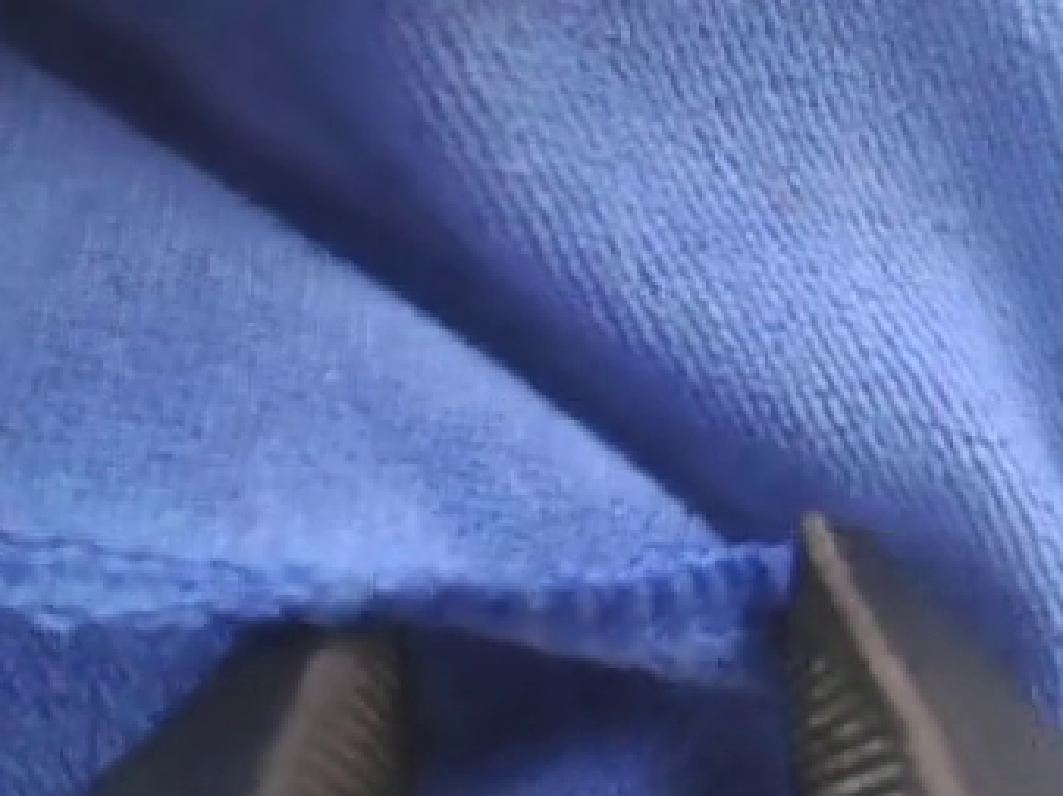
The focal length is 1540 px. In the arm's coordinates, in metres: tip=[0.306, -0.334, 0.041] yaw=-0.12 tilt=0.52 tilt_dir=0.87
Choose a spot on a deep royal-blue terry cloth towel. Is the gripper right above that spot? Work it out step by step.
Deep royal-blue terry cloth towel: pixel (616, 111)
Going straight down, the gripper lands at: (595, 640)
Error right in the image ≈ -0.004 m
Error up in the image ≈ 0.039 m
Image right, in the arm's axes = (cos(yaw), sin(yaw)) = (cos(-0.12), sin(-0.12)) = (0.993, -0.120)
Image up, in the arm's axes = (-sin(yaw), cos(yaw)) = (0.120, 0.993)
Move = error right × image right + error up × image up = -0.004 × (0.993, -0.120) + 0.039 × (0.120, 0.993) = (0.001, 0.039) m
Target = tip + move = (0.306, -0.334) + (0.001, 0.039) = (0.307, -0.295) m
Length of the move = √(0.001² + 0.039²) = 0.039 m
Lined up (within 0.02 m)? 0.039 ≥ 0.02, so no
